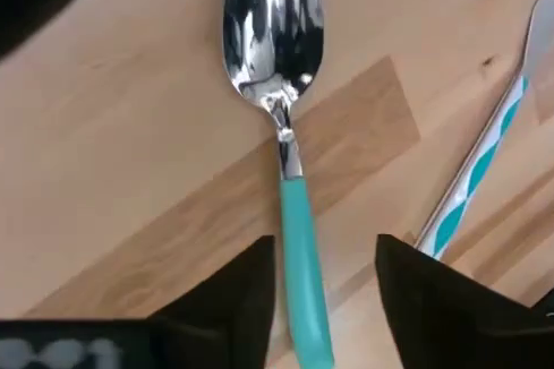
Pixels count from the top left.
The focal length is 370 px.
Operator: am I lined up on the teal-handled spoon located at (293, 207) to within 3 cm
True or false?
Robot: true
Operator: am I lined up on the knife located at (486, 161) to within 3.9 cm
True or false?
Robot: false
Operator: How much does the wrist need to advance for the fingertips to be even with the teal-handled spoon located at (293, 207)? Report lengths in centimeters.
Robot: 4.4 cm
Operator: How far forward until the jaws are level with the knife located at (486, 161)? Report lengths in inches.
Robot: 3.5 in
